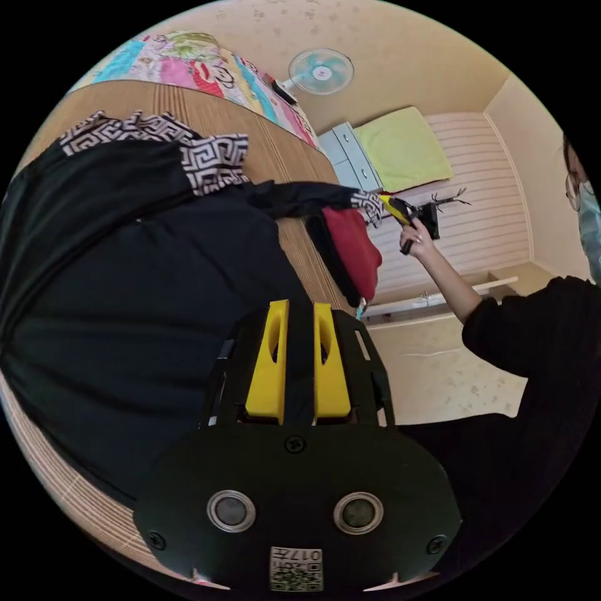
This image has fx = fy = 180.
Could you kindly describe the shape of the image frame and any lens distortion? Circular fisheye view with black corners.
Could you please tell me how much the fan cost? Sorry, the photo can't show that.
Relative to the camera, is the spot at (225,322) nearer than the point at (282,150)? yes
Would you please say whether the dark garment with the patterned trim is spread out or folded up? It is spread out on the wooden-looking surface.
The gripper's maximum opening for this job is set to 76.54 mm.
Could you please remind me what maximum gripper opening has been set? The maximum gripper opening is set to 76.54 mm.
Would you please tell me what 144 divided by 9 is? 144 divided by 9 is 16.
